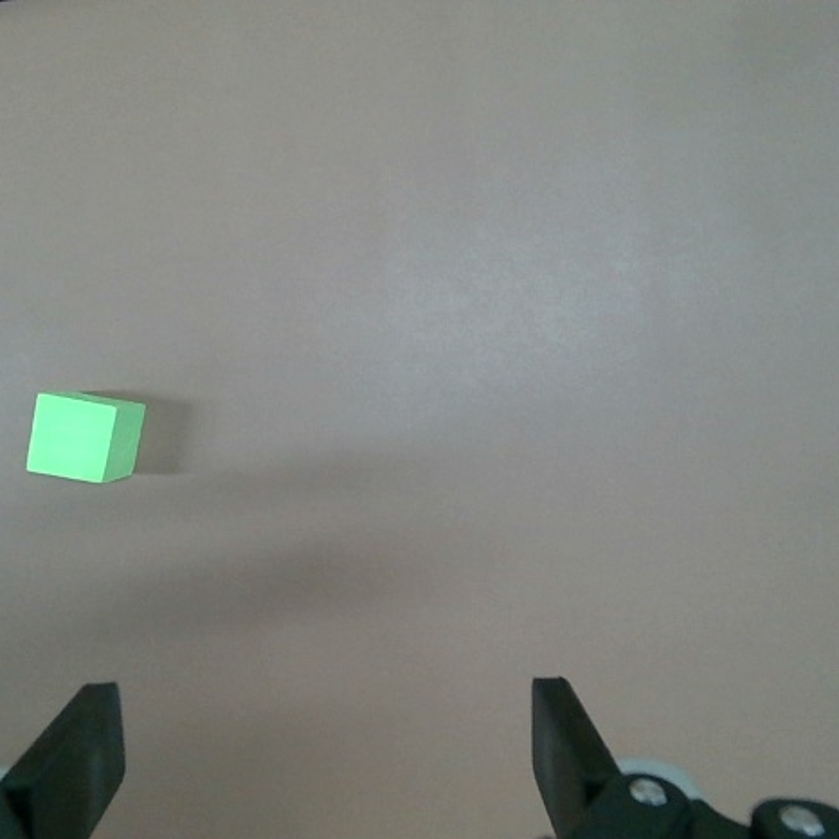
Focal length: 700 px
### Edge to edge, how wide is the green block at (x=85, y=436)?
7.8 cm

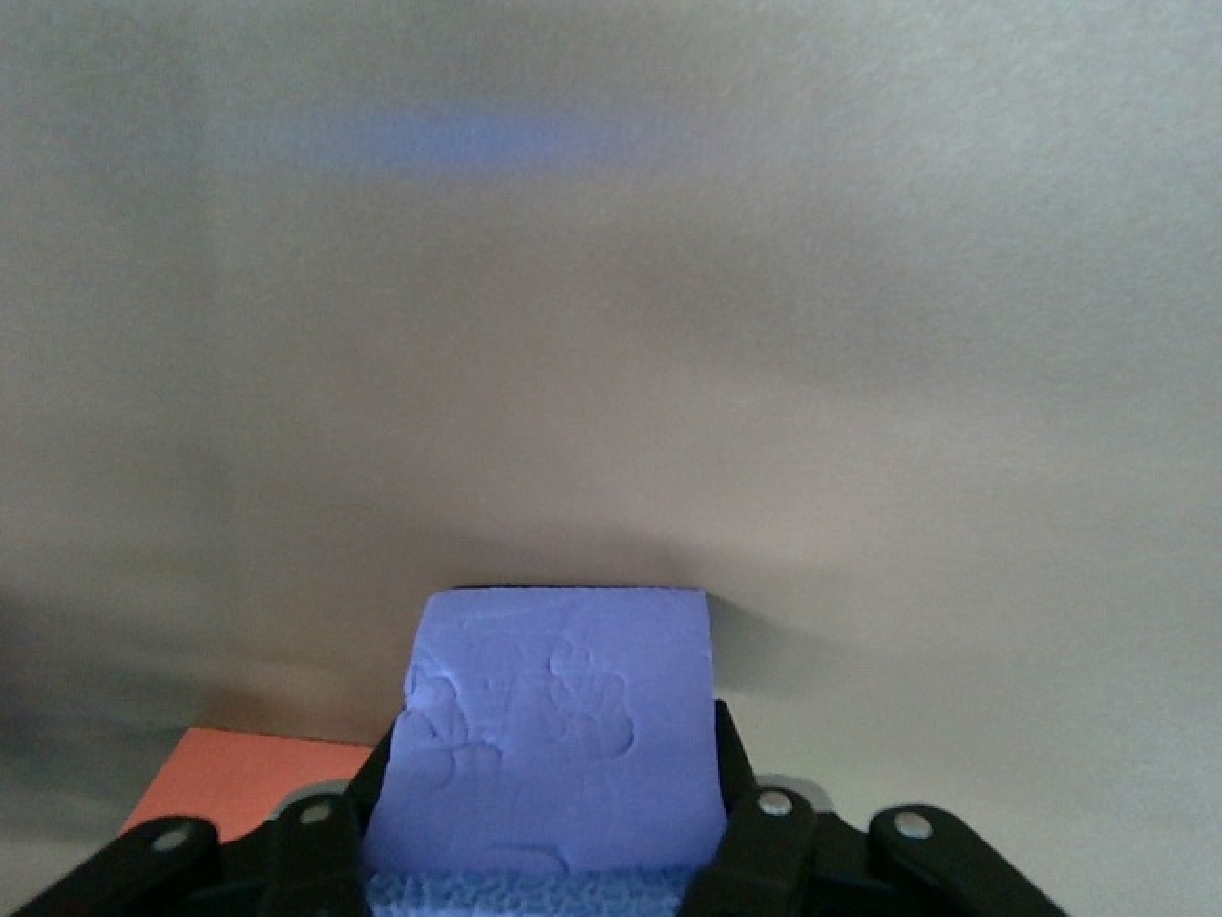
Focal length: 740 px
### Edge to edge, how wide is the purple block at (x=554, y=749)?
5.4 cm

